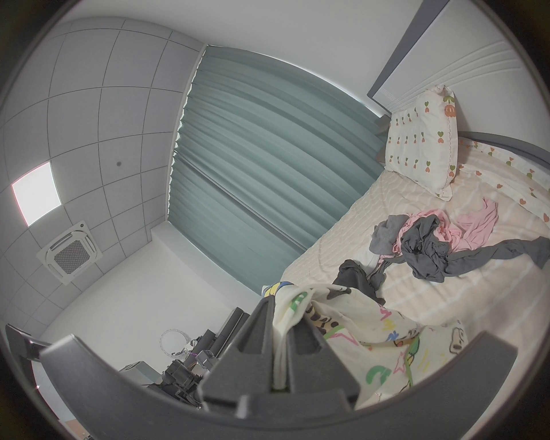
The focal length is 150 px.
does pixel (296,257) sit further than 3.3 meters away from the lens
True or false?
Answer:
false
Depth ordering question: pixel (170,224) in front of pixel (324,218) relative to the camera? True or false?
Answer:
false
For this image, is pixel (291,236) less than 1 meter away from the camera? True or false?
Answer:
false
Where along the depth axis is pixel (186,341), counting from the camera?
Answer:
The camera is separated from pixel (186,341) by 1.88 meters.
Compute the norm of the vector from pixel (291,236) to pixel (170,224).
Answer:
The distance from pixel (291,236) to pixel (170,224) is 2.78 meters.
